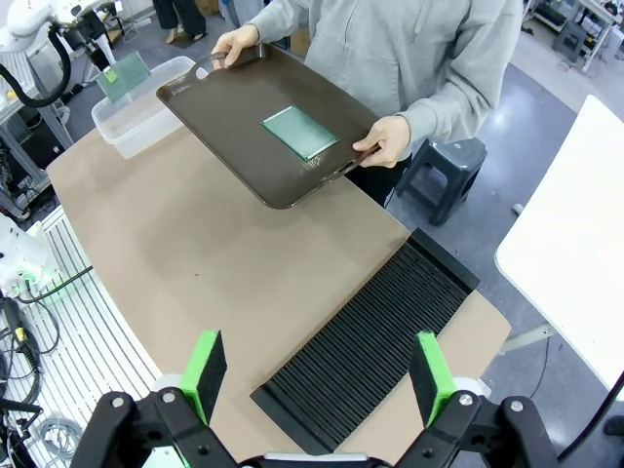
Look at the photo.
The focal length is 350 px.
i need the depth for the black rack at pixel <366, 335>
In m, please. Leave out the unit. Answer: 0.653
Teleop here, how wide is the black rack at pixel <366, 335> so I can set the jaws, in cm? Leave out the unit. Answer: 17.8
